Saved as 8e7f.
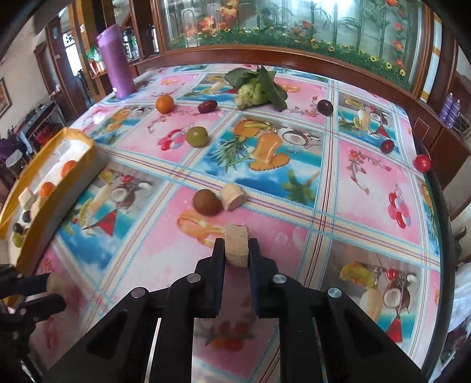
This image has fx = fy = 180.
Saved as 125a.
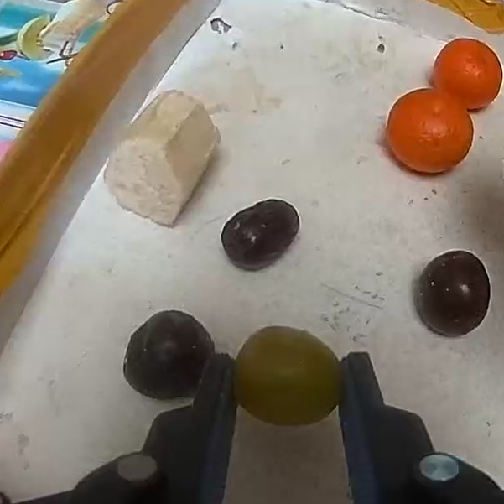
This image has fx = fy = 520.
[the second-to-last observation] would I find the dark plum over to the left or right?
right
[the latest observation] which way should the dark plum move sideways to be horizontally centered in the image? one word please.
right
